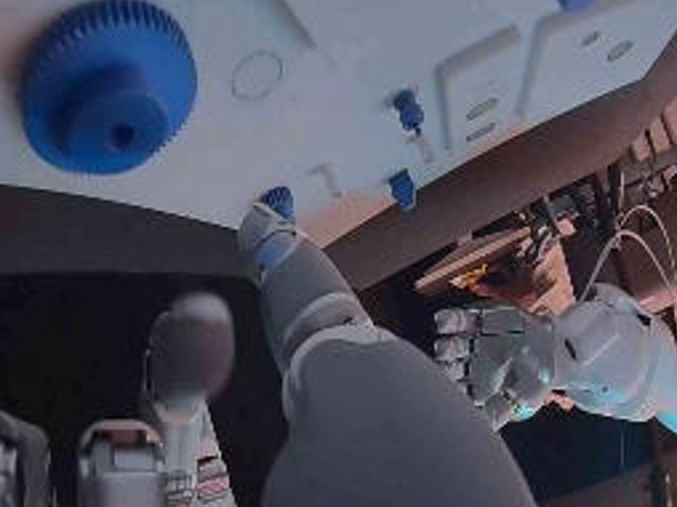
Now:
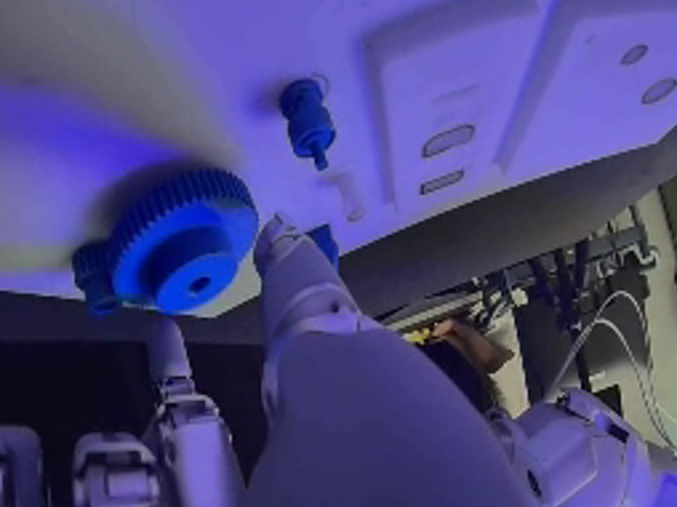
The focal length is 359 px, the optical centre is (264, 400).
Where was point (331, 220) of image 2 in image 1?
[410, 165]
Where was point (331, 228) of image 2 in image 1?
[409, 171]
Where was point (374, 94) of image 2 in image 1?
[441, 92]
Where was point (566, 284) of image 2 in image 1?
[604, 208]
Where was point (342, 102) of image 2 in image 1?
[425, 99]
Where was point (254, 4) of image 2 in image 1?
[392, 62]
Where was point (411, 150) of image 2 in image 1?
[461, 117]
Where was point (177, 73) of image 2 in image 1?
[353, 92]
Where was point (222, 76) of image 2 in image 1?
[371, 92]
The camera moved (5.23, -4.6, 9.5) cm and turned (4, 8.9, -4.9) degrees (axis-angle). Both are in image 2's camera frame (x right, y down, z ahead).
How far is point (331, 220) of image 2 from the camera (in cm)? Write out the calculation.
Match in image 1: (410, 165)
Lens distortion: too large to triangulate
Depth by eye: about 18.9 cm
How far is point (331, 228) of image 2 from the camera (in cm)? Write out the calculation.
Match in image 1: (409, 171)
Lens distortion: too large to triangulate
Depth by eye: about 19.7 cm
